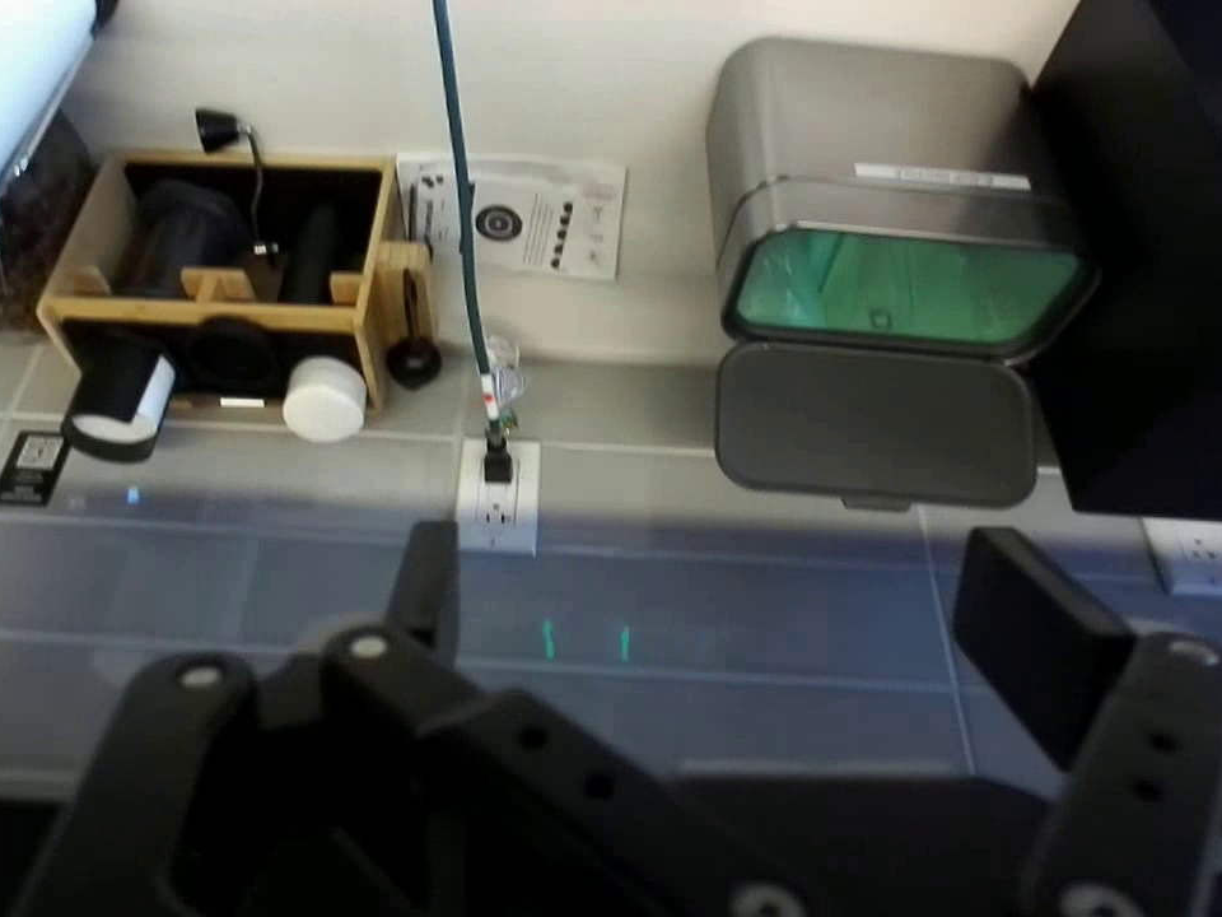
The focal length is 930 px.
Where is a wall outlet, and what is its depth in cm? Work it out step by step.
Position in the image: (499, 508)
Opposite edges: (457, 494), (538, 498)
Size in the image = sqrt((538 - 457)^2 + (498 - 494)^2) = 81 px
True size: about 6.8 cm
Distance = focal length * true size / size in the image = 930 * 6.8 / 81 = 78.1 cm
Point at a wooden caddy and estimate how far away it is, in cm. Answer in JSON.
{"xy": [217, 305], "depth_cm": 71.5}
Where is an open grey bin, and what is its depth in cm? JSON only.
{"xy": [880, 142], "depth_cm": 64.8}
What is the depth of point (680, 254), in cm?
89.5
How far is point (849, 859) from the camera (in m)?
0.085
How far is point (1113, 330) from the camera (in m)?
0.610
